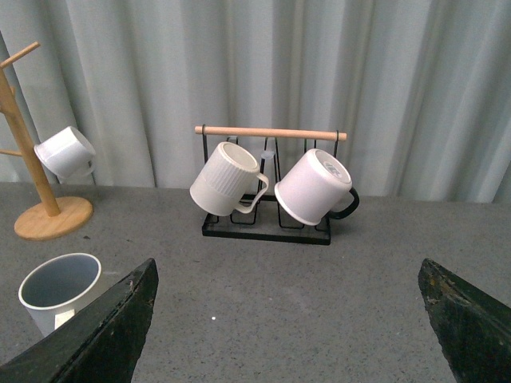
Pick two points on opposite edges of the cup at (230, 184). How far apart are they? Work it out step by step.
Physical size ≈ 11.3 cm
Edges: (212, 213), (250, 154)
Size in the image = √((250 − 212)² + (213 − 154)²) = 70 px
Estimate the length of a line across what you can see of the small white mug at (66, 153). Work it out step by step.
Physical size ≈ 6.6 cm
Edges: (54, 135), (77, 169)
Size in the image = √((77 − 54)² + (169 − 135)²) = 41 px
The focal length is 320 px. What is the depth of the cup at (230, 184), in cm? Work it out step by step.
Distance from the camera = focal length × physical size / size in the image = 320 × 11.3 / 70 = 51.7 cm
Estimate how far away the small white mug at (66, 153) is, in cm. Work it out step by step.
Distance from the camera = focal length × physical size / size in the image = 320 × 6.6 / 41 = 51.5 cm
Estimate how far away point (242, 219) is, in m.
0.59
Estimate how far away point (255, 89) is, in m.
0.60
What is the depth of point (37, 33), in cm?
55.1
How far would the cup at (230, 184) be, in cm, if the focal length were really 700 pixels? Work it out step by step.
Distance from the camera = focal length × physical size / size in the image = 700 × 11.3 / 70 = 113.0 cm
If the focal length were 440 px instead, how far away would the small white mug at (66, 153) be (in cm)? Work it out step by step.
Distance from the camera = focal length × physical size / size in the image = 440 × 6.6 / 41 = 70.8 cm
